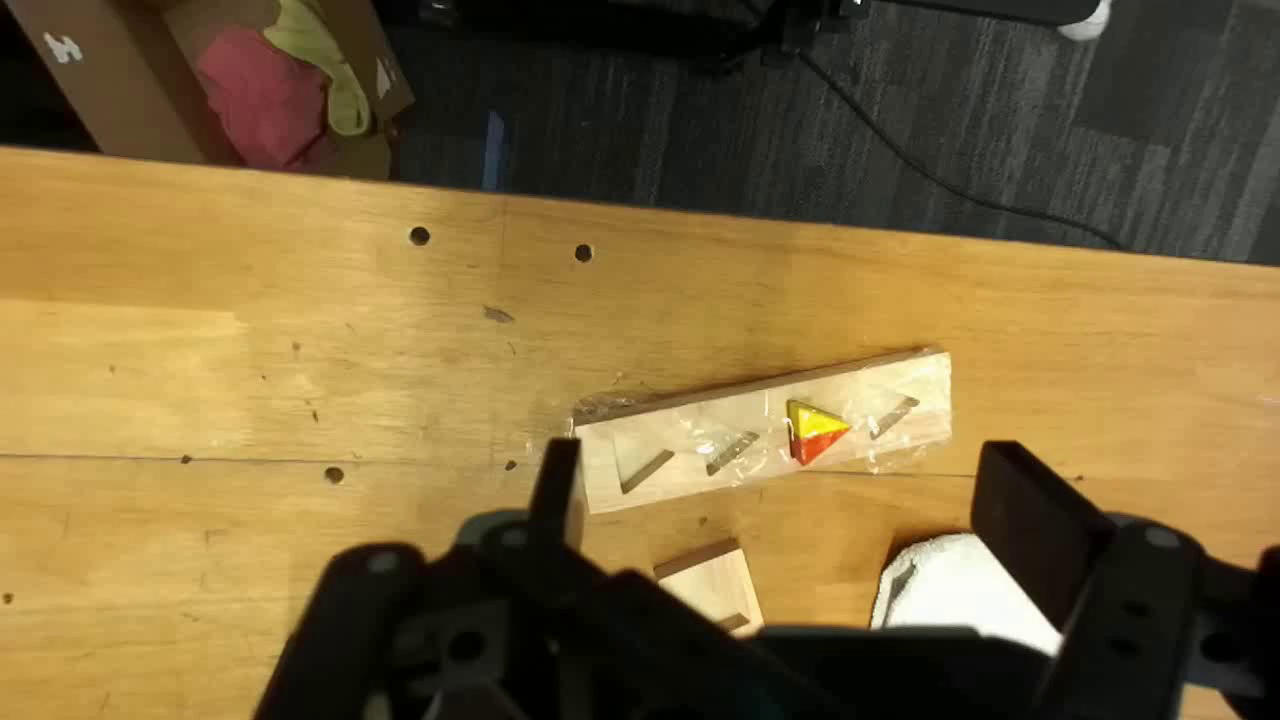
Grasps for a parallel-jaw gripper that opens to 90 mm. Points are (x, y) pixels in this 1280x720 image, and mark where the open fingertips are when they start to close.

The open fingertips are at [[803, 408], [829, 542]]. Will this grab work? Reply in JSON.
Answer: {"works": false, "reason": "finger_hits_object"}

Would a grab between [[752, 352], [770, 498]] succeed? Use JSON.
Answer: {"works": true}

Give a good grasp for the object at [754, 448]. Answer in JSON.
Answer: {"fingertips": [[765, 362], [776, 485]]}

